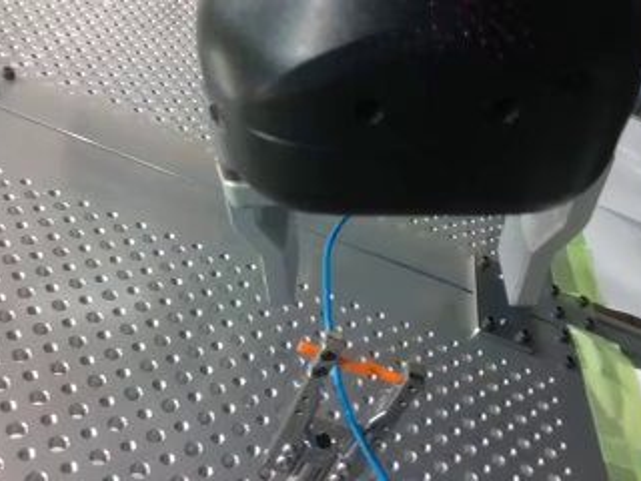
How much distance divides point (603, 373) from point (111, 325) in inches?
14.44

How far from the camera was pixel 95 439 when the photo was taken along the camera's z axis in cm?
30.4

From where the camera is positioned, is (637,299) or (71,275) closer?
(71,275)

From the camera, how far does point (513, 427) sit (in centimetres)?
39.9

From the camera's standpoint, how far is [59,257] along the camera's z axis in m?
0.39

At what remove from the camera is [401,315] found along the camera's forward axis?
44.9 centimetres

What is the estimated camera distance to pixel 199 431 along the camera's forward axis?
0.33 metres

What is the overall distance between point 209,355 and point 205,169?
0.19m

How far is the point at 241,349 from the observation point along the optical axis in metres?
0.38

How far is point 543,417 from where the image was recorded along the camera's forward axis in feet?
1.36

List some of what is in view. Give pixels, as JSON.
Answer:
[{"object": "blue cable", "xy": [327, 279]}, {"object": "fork clip", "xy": [327, 421]}]

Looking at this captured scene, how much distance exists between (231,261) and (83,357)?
0.408 feet

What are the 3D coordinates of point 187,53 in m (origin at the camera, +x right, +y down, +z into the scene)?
(-0.138, -0.194, 0.650)

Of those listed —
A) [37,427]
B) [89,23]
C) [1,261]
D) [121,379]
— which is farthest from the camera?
[89,23]

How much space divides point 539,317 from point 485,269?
2.39 inches

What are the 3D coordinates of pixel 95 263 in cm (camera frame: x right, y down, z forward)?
(-14.1, 1.5, 39.3)

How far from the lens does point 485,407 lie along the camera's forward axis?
40.5 centimetres

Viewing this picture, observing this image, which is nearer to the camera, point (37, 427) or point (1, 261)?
point (37, 427)
